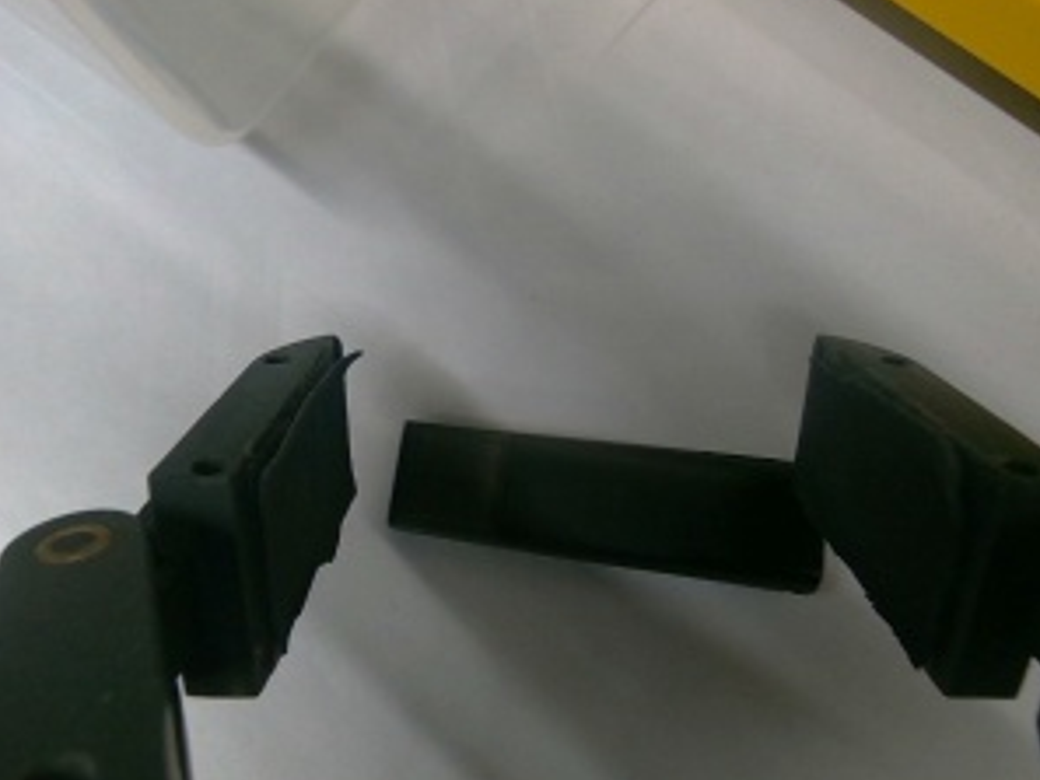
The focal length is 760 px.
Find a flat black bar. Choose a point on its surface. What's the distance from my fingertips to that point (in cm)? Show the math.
Where the fingertips would meet: at (573, 414), depth ≈ 11.2 cm
Flat black bar: at (607, 505), depth ≈ 10.7 cm
Forward = object depth - fingertip depth = 10.7 - 11.2 = -0.5 cm
Right of the fingertips ≈ 0.4 cm
Down from the fingertips ≈ 1.2 cm
Total distance = √(forward² + right² + down²) = √((-0.5)² + 0.4² + 1.2²) = 1.4 cm
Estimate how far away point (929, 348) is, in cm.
12.1
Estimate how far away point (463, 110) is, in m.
0.13
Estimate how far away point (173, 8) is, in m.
0.13
